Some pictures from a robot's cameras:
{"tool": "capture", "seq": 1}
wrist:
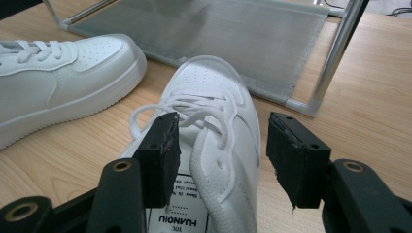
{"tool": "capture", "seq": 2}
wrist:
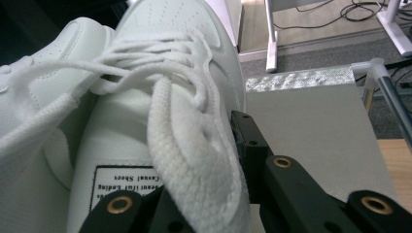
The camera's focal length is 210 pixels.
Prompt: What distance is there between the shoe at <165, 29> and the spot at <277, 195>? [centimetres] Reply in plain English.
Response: Somewhere around 11.8 centimeters.

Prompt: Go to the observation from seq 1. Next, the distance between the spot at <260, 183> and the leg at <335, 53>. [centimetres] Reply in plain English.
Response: roughly 13.3 centimeters

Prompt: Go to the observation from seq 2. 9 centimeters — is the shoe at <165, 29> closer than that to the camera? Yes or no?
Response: No

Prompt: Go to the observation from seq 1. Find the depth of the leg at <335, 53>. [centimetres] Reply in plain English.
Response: 18.2 centimeters or so.

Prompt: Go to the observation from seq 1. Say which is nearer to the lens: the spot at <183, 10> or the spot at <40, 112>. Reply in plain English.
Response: The spot at <40, 112> is in front.

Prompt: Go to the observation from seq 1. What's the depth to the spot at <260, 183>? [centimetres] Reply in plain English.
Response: The spot at <260, 183> sits about 19.9 centimeters away.

